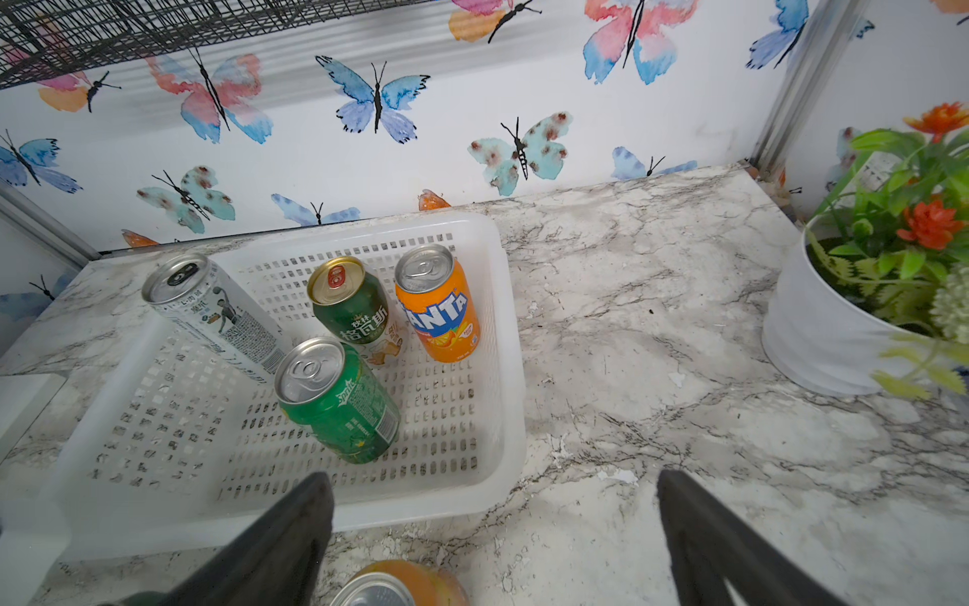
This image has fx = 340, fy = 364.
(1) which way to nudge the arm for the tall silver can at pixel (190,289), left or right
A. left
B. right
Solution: A.
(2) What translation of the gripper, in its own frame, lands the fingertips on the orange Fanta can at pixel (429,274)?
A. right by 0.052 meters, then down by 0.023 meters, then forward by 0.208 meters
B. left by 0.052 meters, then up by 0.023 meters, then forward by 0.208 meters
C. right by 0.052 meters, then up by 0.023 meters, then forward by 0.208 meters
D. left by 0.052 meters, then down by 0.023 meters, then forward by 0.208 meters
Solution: D.
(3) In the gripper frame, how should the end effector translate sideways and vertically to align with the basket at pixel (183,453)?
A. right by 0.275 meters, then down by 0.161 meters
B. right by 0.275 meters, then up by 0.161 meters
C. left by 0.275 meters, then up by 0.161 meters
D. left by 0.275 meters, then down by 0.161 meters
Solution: D.
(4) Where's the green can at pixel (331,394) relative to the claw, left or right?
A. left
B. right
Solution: A.
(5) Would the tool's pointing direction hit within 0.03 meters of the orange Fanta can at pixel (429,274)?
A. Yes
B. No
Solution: B.
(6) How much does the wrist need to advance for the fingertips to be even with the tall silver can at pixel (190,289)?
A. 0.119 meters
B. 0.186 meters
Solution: B.
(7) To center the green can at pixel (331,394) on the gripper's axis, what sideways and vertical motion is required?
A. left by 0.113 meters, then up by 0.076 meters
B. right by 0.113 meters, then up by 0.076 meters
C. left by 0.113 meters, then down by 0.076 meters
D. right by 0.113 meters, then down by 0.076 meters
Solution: C.
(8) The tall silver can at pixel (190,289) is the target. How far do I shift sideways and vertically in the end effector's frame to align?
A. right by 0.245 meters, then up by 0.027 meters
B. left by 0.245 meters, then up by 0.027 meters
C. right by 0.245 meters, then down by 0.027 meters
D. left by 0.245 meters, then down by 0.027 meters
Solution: D.
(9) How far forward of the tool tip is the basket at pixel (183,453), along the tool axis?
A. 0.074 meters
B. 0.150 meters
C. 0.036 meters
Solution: B.
